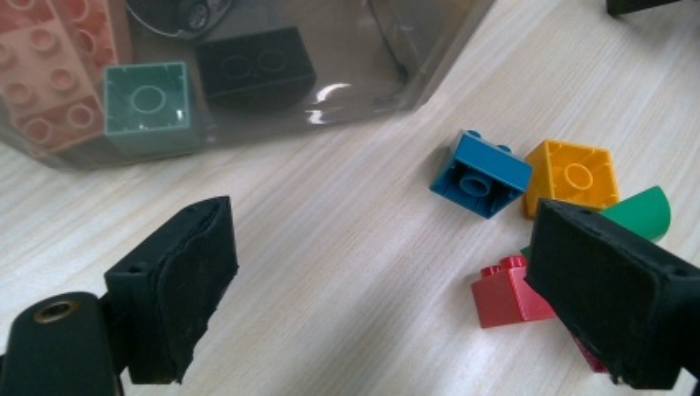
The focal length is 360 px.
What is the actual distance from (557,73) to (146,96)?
0.734 feet

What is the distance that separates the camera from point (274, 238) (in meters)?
0.156

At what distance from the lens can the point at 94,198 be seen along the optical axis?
15.4 cm

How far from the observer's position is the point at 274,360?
5.39 inches

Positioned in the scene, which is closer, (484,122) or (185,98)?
(185,98)

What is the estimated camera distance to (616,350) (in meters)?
0.069

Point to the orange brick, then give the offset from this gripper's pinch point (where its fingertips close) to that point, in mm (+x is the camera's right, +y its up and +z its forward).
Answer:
[572, 175], offset (93, 18, 51)

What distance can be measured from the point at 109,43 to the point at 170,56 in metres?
0.027

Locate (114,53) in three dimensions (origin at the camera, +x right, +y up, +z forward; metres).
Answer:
(-0.107, 0.066, 0.162)

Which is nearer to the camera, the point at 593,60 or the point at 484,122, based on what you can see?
the point at 484,122

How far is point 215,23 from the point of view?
190 mm

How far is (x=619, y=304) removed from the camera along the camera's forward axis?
0.068m

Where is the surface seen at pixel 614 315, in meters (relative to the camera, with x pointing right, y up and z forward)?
(0.052, -0.023, 0.069)

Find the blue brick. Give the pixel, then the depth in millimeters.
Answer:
(481, 174), 152 millimeters

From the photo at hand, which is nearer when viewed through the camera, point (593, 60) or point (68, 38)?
point (68, 38)

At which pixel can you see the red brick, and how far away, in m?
[506,292], 0.131 m

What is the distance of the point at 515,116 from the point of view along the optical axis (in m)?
0.199

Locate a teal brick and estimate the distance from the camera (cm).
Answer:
(151, 108), 14.5 cm

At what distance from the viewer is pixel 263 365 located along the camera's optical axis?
0.136 meters

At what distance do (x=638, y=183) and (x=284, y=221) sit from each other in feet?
0.611

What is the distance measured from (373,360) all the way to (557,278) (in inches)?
3.23
